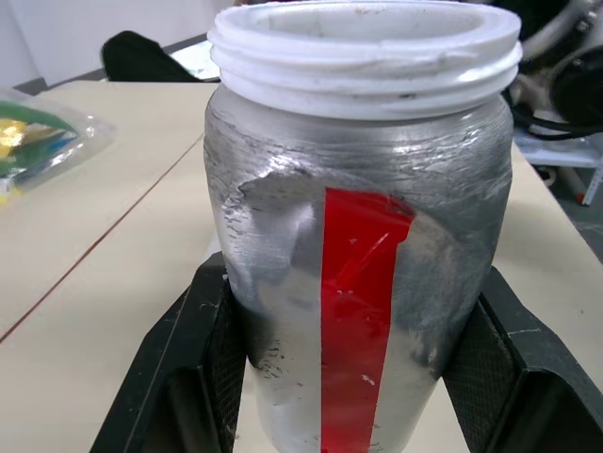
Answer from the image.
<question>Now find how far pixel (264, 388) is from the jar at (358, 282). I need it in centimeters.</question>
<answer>4.1 cm</answer>
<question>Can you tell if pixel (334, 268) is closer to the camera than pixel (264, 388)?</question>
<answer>Yes</answer>
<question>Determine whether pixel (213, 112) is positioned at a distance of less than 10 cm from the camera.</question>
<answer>Yes</answer>
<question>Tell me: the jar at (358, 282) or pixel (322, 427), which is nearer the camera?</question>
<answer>The jar at (358, 282)</answer>
